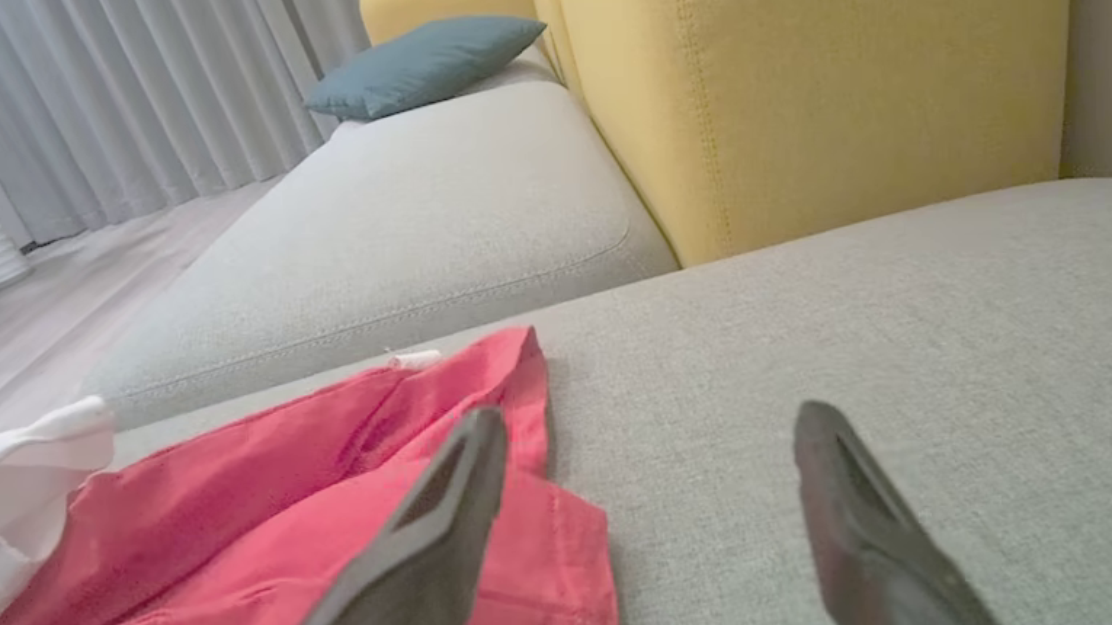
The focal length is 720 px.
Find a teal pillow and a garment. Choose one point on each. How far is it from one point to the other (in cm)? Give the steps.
Teal pillow: at (448, 54), depth: about 158.7 cm
Garment: at (215, 534), depth: about 24.3 cm
Gap in the image plane: about 81.2 cm
Depth gap = 158.7 - 24.3 = 134.4 cm
Straight-line distance = sqrt(gap in the image plane^2 + depth gap^2) = sqrt(81.2^2 + 134.4^2) = 157.0 cm
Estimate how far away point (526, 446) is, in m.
0.267
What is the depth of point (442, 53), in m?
1.586
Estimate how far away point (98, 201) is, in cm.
345.1
